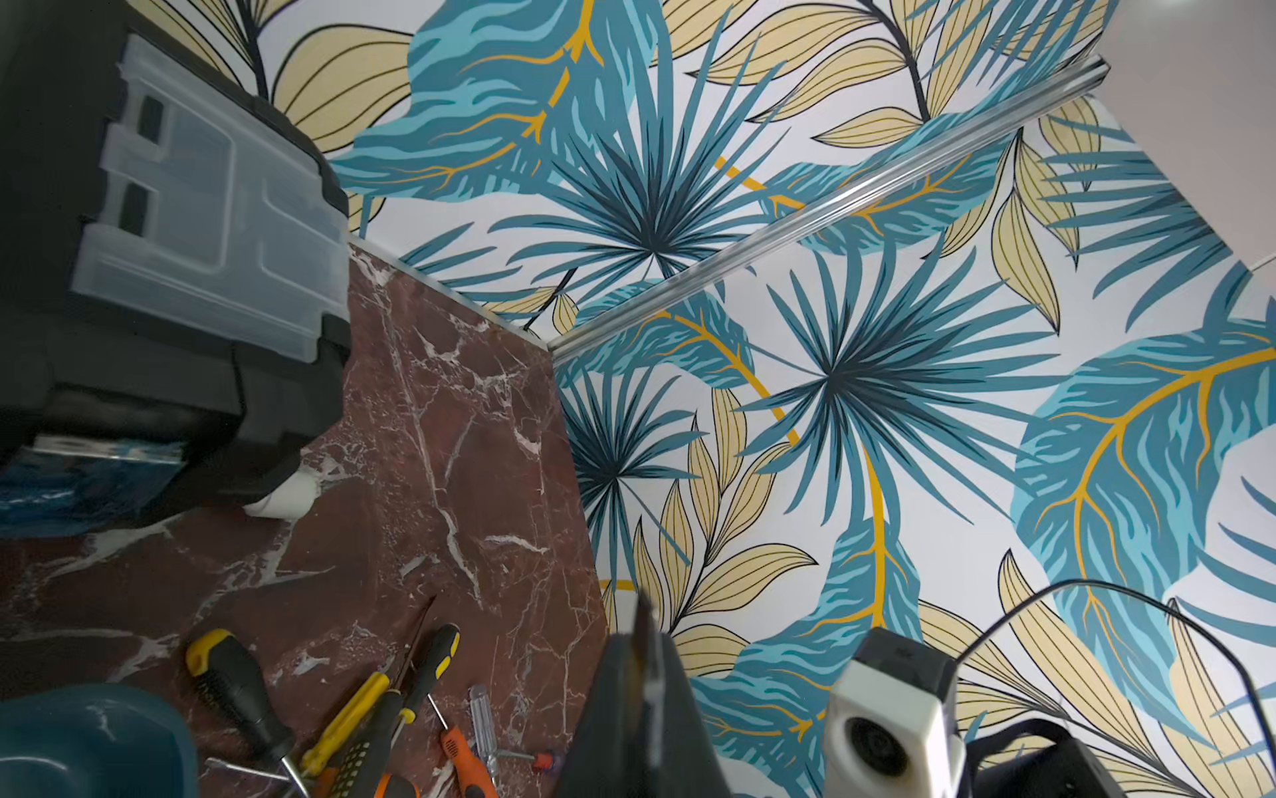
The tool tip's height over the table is 337mm.
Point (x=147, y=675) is 0mm above the table.
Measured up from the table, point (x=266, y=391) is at 178mm.
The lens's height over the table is 384mm.
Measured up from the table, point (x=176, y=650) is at 0mm.
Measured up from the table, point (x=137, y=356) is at 178mm.
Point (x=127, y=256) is 184mm above the table.
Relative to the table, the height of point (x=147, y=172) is 183mm.
